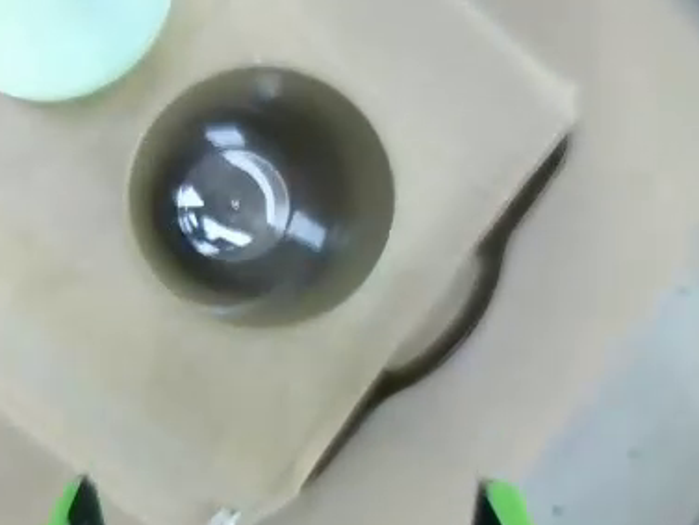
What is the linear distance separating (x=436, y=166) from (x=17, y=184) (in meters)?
0.230

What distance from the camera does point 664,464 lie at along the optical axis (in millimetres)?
1494

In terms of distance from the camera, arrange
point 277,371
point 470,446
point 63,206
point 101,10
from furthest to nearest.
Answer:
point 470,446
point 277,371
point 63,206
point 101,10

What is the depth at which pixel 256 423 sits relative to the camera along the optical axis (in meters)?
0.359

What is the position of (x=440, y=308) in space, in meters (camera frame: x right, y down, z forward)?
(0.052, 0.026, 0.382)

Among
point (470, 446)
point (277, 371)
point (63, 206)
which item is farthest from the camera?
point (470, 446)

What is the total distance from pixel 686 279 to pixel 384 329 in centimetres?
134.5

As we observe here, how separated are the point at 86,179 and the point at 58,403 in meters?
0.127

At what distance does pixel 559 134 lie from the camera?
38.1 centimetres

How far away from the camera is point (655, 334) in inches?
57.23

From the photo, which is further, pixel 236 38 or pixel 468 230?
pixel 468 230

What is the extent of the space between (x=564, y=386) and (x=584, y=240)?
3.75 inches

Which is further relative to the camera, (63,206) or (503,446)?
(503,446)

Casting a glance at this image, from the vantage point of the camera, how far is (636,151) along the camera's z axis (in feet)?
1.384

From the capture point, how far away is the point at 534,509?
1.412 metres

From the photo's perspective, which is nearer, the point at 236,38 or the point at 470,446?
the point at 236,38

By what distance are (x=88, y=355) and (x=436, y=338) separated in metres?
0.194

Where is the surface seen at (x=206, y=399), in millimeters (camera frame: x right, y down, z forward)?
(-77, 74, 353)

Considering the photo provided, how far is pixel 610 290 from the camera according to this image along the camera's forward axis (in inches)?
16.70

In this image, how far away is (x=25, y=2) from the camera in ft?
0.919

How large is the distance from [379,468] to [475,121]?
21.2 cm

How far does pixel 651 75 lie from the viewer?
422 mm

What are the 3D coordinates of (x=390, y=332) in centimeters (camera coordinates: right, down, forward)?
(2.3, 3.9, 37.8)
